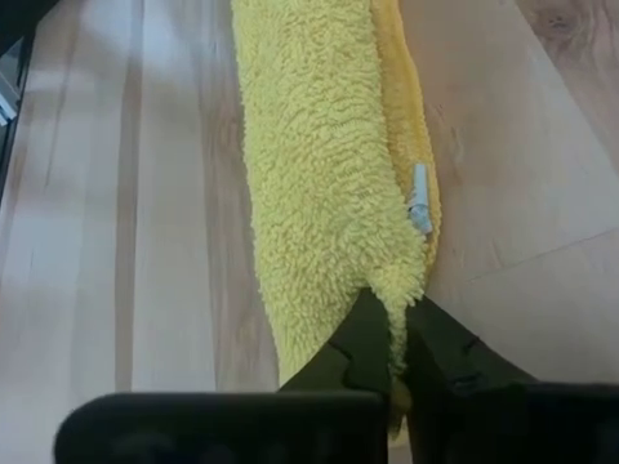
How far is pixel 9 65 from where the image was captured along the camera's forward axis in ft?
1.00

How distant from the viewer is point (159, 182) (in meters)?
0.17

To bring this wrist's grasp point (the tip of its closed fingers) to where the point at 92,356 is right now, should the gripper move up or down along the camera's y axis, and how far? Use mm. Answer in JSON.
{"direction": "down", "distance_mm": 29}

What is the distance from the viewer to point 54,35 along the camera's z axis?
28.3 centimetres

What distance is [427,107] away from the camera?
0.369ft

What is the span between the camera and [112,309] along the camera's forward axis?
166 mm

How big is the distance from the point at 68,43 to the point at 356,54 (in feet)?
0.76

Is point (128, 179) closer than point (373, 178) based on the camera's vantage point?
No

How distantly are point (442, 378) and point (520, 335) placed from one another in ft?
0.12

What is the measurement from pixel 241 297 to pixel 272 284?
0.083 feet

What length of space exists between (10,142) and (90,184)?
11.0 centimetres

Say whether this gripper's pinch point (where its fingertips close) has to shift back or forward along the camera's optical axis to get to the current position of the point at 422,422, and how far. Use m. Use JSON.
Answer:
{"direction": "back", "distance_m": 0.036}

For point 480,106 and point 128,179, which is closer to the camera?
point 480,106

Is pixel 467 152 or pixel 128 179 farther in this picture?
pixel 128 179

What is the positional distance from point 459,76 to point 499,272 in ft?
0.18

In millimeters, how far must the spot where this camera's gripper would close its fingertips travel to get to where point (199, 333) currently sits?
65

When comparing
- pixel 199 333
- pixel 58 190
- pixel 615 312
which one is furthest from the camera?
pixel 58 190

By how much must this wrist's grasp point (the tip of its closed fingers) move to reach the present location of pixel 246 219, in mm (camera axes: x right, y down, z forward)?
(-40, -23, 34)

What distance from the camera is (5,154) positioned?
268 millimetres

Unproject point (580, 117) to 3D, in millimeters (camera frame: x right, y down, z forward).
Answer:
(63, -27, 92)

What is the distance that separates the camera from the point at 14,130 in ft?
0.89

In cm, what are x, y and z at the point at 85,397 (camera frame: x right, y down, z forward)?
(-8.3, 6.1, 16.1)

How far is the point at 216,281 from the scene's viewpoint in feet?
0.46

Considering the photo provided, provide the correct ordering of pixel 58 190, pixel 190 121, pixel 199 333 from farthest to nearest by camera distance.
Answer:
pixel 58 190, pixel 190 121, pixel 199 333

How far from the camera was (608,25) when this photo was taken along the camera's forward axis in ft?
0.31

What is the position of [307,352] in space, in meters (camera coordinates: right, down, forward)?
(0.000, 0.030, 0.103)

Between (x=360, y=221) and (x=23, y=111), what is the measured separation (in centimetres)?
26.4
